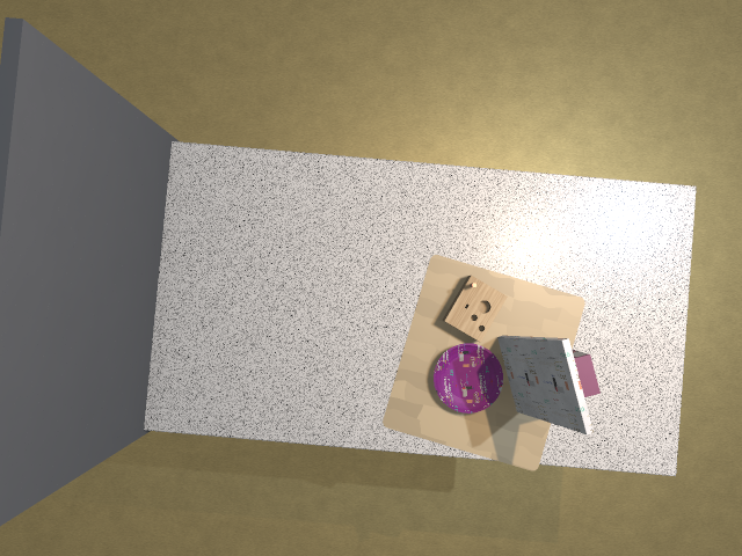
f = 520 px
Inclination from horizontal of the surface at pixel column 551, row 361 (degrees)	76
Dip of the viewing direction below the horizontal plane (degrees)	88
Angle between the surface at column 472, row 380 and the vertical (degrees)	90
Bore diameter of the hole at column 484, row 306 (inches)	1
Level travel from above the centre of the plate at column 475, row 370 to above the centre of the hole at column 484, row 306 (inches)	5
